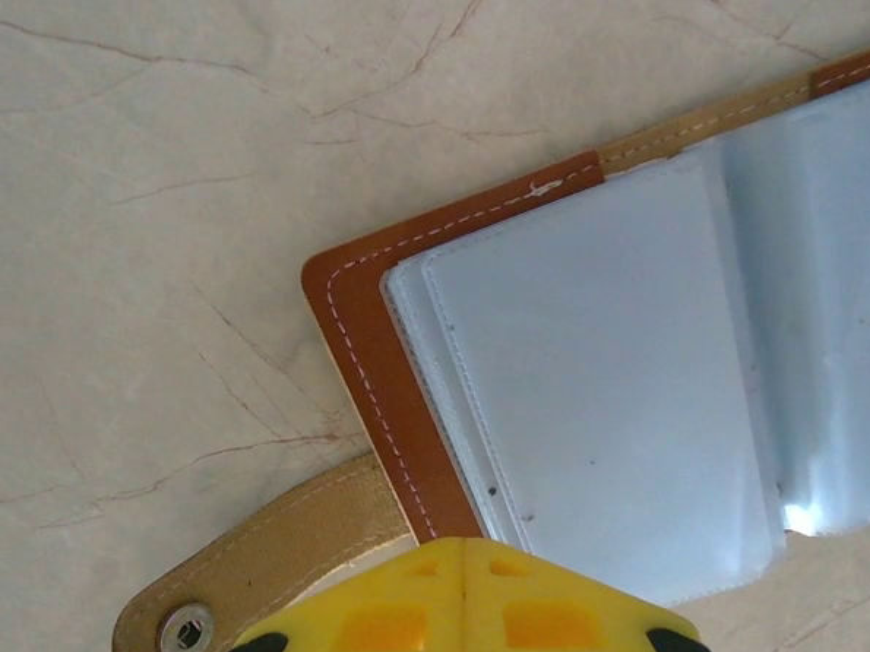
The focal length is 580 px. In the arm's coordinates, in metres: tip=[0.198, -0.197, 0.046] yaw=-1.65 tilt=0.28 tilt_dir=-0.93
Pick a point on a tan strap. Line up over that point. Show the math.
Tan strap: pixel (339, 515)
Where the gripper would land: (437, 494)
Gap right in the image ≈ -0.020 m
Gap up in the image ≈ -0.005 m
Image right, in the arm's axes = (cos(yaw), sin(yaw)) = (cos(-1.65), sin(-1.65)) = (-0.079, -0.997)
Image up, in the arm's axes = (-sin(yaw), cos(yaw)) = (0.997, -0.079)
Move = gap right · image right + gap up · image up = -0.020 · (-0.079, -0.997) + (-0.005) · (0.997, -0.079) = (-0.003, 0.020) m
New position = tip + move = (0.198, -0.197) + (-0.003, 0.020) = (0.195, -0.177) m
Distance to move = √((-0.003)² + 0.020²) = 0.02022 m
Lined up before moving (within 0.02 m)? 0.02022 ≥ 0.02, so no
